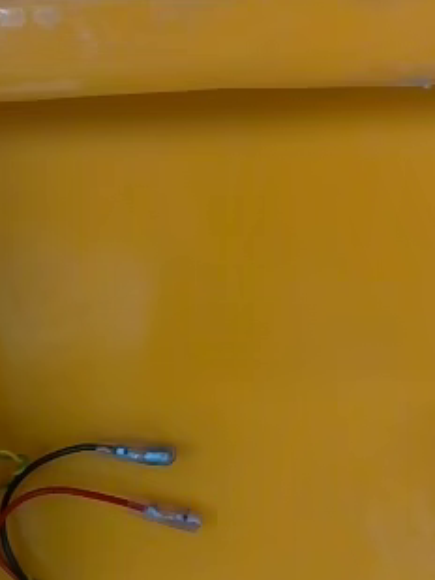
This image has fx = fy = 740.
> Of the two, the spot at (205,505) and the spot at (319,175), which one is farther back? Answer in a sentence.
That would be the spot at (205,505).
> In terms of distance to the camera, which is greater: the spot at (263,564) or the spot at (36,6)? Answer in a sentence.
I think the spot at (263,564).
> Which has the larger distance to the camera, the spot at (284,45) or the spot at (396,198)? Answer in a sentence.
That's the spot at (396,198).
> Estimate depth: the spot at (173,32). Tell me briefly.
Around 112 millimeters.
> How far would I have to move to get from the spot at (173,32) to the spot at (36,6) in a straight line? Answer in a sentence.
I get 21 millimeters.
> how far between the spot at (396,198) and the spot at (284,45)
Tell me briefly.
~78 millimeters
